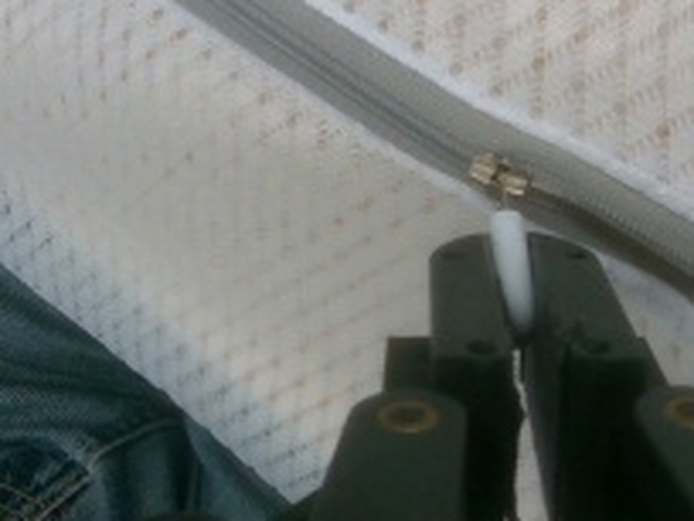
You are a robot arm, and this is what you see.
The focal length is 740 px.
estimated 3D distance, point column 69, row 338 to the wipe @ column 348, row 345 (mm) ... Wipe not visible
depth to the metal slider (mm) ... 136
